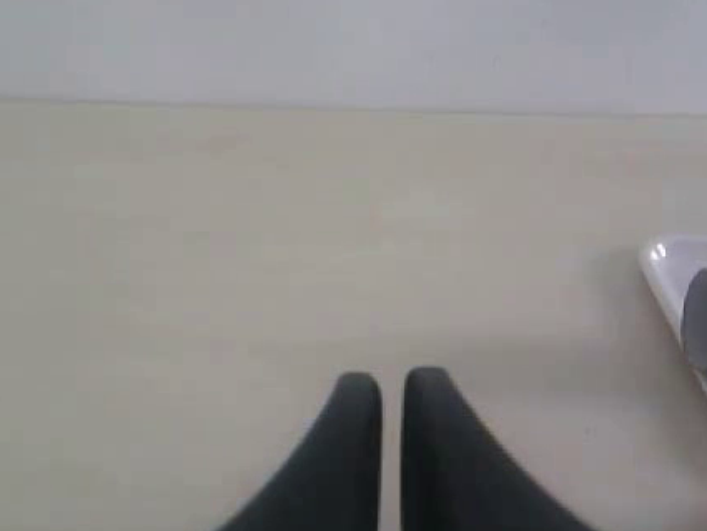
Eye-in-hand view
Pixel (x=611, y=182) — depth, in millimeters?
It's 589mm away.
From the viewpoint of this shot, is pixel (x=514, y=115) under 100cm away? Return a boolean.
true
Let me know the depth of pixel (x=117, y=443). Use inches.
Pixel (x=117, y=443) sits about 15in away.
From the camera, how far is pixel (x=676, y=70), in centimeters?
I'd estimate 67cm.
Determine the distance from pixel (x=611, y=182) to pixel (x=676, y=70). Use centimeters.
It comes to 15cm.
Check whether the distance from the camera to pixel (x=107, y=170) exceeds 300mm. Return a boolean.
true
